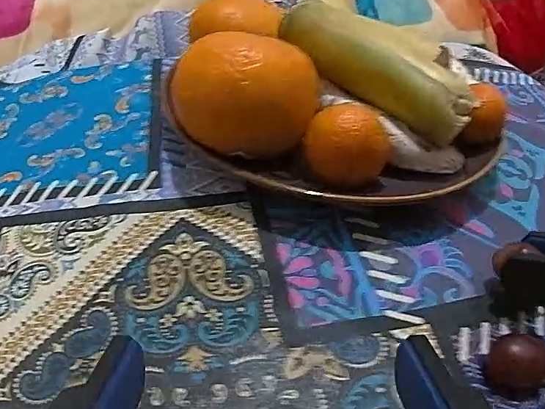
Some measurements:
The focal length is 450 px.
Measured across, the small orange located at x=345, y=142 comes to 36 millimeters.
In this photo, of the brown plate located at x=288, y=182 and the dark red fruit located at x=520, y=361, the more distant one is the brown plate.
Measured in 3D, the distance from the brown plate located at x=288, y=182 to the small orange located at x=345, y=142 is 31 millimeters.
